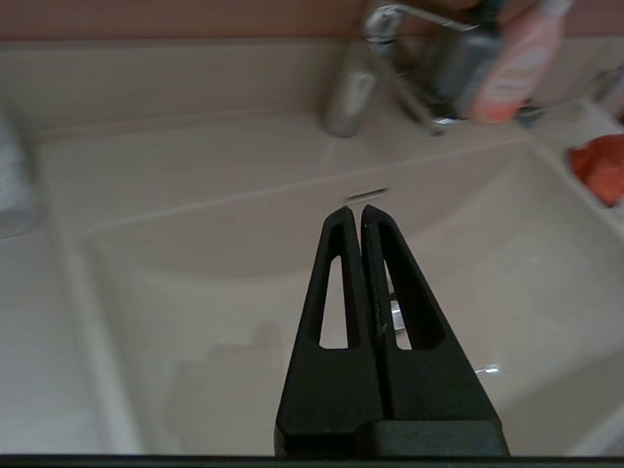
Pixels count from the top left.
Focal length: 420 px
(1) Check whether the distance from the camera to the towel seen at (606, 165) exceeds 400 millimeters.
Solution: yes
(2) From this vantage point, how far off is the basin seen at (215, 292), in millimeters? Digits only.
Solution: 444
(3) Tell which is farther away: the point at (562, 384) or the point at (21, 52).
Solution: point at (562, 384)
